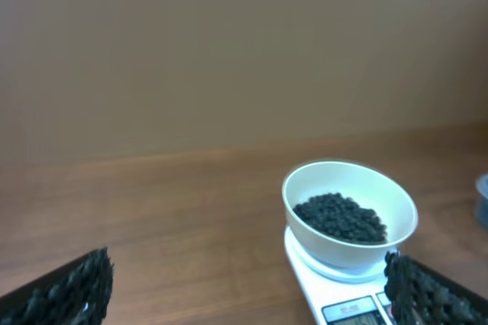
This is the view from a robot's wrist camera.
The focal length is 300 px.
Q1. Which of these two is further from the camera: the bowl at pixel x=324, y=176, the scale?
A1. the bowl

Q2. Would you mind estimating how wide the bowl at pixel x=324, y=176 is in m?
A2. 0.161 m

